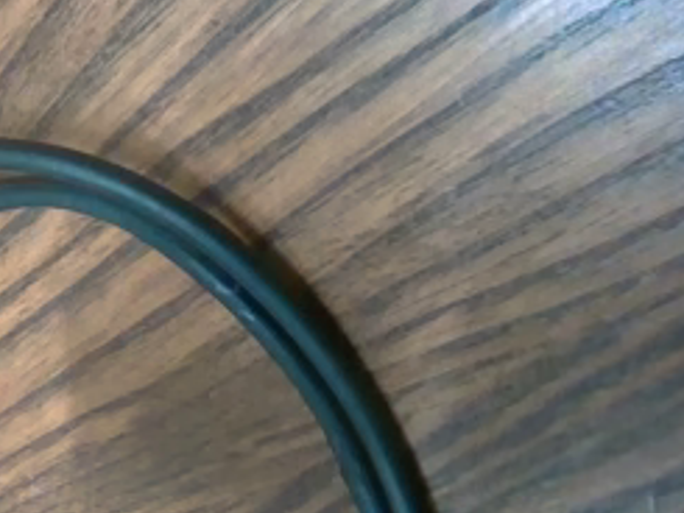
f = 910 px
> What's the camera-distance offset of the spot at (73, 475) beyond the spot at (300, 402), in millimeters? Return JSON.
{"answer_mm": 25}
> Estimate how far the spot at (584, 168) lies from the spot at (115, 124) in the physical scene. In millimeters, please. Return JSON.
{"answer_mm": 56}
> Estimate how far the spot at (677, 129) lies from the spot at (73, 475) in the physical scene. In millimeters, please. Return JSON.
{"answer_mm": 101}
> Straight-line distance, the spot at (439, 129) to the spot at (300, 402), in millimeters? Return JSON.
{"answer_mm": 40}
> How far is the spot at (677, 129) from where the picture was taken, in millimeters? Return JSON.
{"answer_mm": 85}
> Give the depth of the spot at (422, 461) relative to the camera. In millimeters, please. Return JSON.
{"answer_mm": 108}
> Could you check which is nearer to the camera, the spot at (584, 168) or the spot at (115, 124)? Return JSON.
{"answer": "spot at (584, 168)"}
> Distance of the spot at (439, 129) from the lens, in millimeters? Return JSON.
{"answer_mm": 94}
